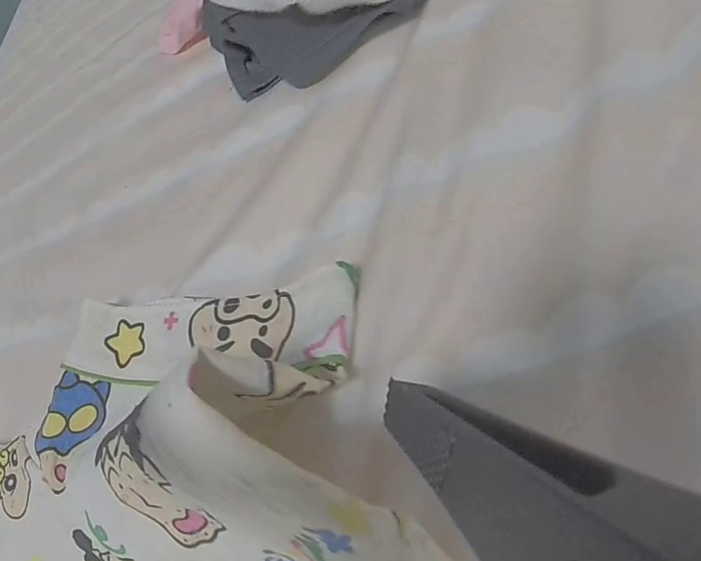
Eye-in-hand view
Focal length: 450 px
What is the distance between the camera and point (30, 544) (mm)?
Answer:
around 180 millimetres
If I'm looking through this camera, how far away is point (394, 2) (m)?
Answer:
around 0.206 metres
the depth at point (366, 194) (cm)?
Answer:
around 19.2 centimetres
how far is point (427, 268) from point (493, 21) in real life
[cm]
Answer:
around 12.0 centimetres
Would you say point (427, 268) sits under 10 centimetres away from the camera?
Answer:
no
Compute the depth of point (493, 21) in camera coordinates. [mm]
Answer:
around 196 millimetres
